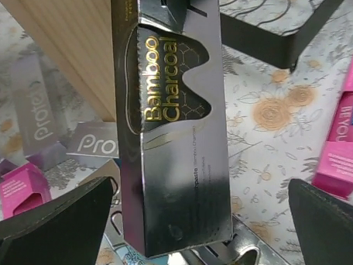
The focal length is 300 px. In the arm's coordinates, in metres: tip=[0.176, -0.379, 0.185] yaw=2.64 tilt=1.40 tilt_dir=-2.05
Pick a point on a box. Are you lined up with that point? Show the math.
Box: at (170, 108)
Spot straight below the gripper: (199, 186)
Gap right in the picture ≈ -0.009 m
Gap up in the picture ≈ 0.025 m
Picture right, in the arm's axes = (cos(yaw), sin(yaw)) = (cos(2.64), sin(2.64)) = (-0.877, 0.481)
Picture up, in the arm's axes = (-sin(yaw), cos(yaw)) = (-0.481, -0.877)
Move = gap right · picture right + gap up · picture up = -0.009 · (-0.877, 0.481) + 0.025 · (-0.481, -0.877) = (-0.004, -0.026) m
New position = tip + move = (0.176, -0.379) + (-0.004, -0.026) = (0.172, -0.405) m
Distance to move = √((-0.004)² + (-0.026)²) = 0.026 m
Lined up (within 0.02 m)? 0.026 ≥ 0.02, so no
